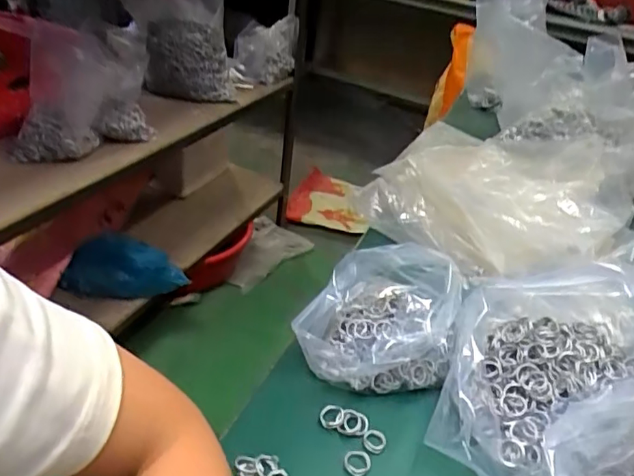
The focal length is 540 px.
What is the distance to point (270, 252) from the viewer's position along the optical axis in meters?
1.81

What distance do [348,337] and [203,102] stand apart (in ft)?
2.94

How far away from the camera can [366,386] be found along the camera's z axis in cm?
51.2

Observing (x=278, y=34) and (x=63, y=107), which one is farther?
(x=278, y=34)

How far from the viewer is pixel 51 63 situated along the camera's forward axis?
1002mm

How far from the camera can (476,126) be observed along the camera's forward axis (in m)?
1.08

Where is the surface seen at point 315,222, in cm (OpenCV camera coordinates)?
(-0.4, -5.4, 190.5)

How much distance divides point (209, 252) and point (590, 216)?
94.2 cm

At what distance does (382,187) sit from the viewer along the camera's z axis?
0.75 metres

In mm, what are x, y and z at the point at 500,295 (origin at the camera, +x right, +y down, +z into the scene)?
(172, 54, 505)

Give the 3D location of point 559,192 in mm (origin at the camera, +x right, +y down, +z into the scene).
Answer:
(367, -69, 816)

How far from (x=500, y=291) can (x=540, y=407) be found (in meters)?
0.10

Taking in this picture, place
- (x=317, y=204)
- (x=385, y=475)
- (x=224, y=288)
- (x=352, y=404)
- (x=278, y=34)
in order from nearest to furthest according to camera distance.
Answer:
(x=385, y=475) < (x=352, y=404) < (x=278, y=34) < (x=224, y=288) < (x=317, y=204)

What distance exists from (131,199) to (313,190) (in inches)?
29.38

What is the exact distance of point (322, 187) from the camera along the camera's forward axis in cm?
201.1

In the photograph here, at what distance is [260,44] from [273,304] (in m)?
0.69

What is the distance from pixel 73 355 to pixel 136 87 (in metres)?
0.91

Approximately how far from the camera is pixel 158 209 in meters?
1.50

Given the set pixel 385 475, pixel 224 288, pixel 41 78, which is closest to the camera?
pixel 385 475

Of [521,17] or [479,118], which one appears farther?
[521,17]

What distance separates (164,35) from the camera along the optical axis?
3.935 feet

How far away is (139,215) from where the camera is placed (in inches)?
57.35

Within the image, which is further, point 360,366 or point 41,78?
point 41,78
